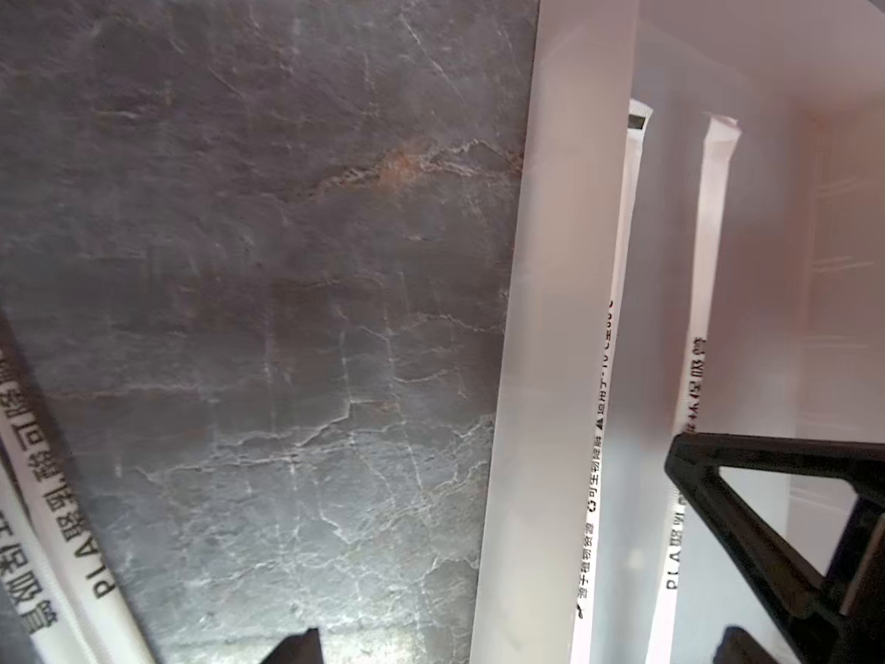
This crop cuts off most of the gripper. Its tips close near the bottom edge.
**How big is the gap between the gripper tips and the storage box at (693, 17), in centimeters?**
About 22.0 cm.

